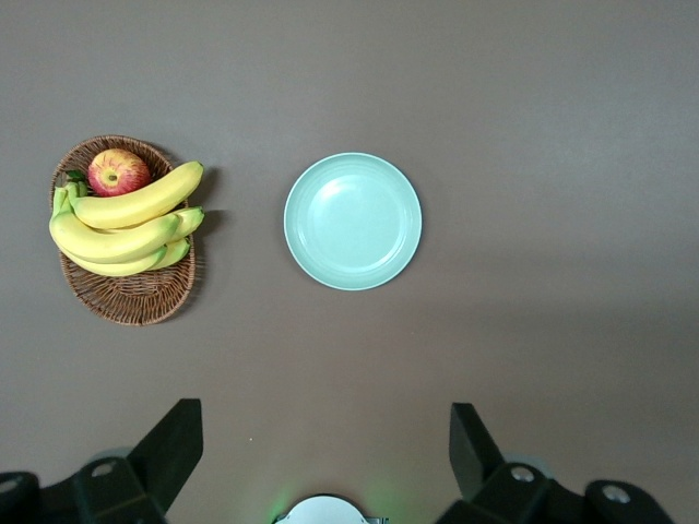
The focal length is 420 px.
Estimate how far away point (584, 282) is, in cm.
64.0
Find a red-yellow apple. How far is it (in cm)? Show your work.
Position in the image: (118, 173)
Opposite edges: (90, 182), (144, 161)
Span in the image = sqrt((144 - 90)**2 + (182 - 161)**2) = 58 px
Real span ~ 7.4 cm
Depth = focal length * real span / span in the image = 420 * 7.4 / 58 = 53.6 cm
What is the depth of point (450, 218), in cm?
63.0
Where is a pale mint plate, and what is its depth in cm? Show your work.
Position in the image: (352, 222)
Opposite edges: (284, 222), (422, 222)
Span in the image = 422 - 284 = 138 px
Real span ~ 20.0 cm
Depth = focal length * real span / span in the image = 420 * 20.0 / 138 = 60.9 cm
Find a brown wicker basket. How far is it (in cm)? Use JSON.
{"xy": [131, 300], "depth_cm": 65.7}
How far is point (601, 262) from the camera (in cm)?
63.4
